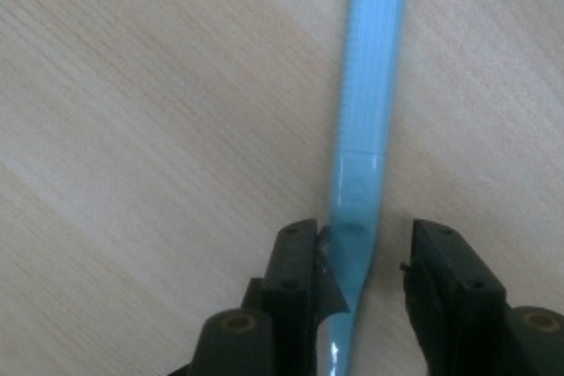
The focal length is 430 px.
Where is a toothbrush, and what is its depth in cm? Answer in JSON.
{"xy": [375, 20], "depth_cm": 8.7}
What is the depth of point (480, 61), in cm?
10.2
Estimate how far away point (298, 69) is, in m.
0.105
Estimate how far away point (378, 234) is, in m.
0.107
